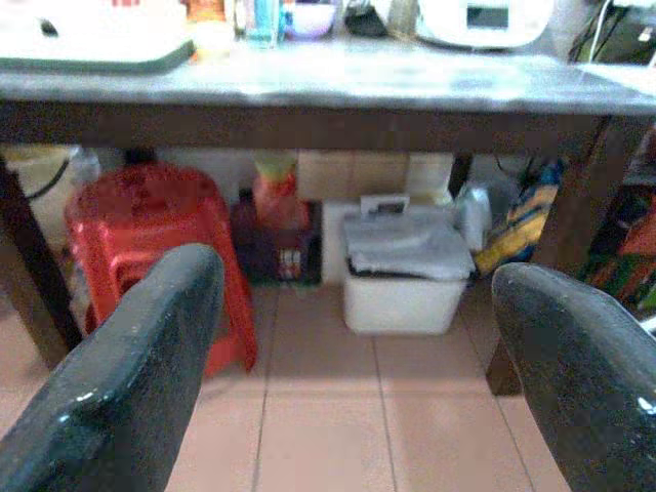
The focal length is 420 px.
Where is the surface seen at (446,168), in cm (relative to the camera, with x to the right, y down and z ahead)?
(31.5, -21.3, 116.4)

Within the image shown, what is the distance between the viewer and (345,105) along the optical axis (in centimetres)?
55.0

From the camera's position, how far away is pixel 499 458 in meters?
0.878

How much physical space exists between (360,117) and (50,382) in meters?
0.561

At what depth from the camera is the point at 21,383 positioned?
0.995m

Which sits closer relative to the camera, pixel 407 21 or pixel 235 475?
pixel 235 475

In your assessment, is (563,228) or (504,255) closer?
(563,228)

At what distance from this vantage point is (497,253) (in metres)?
1.128

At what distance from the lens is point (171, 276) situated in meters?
0.079

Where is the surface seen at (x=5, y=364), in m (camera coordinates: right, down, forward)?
(-0.820, 0.299, 1.037)

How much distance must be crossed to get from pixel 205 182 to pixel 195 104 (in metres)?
0.358

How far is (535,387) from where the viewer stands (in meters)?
0.085

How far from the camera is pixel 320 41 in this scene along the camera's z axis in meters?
0.903

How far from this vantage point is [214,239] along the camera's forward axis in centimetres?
85.1

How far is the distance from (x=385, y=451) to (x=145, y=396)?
36.79 inches

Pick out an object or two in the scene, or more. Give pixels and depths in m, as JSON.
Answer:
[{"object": "white bin", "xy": [400, 277], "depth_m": 1.016}]

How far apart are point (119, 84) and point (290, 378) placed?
74.2 cm

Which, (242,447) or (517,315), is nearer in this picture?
(517,315)
